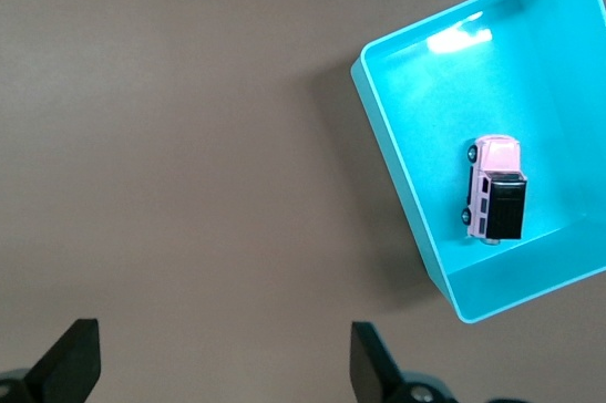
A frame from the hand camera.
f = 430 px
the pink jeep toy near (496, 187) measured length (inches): 5.1
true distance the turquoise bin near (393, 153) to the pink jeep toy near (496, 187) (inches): 5.3
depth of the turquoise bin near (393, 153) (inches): 18.3
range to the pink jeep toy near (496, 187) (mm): 489
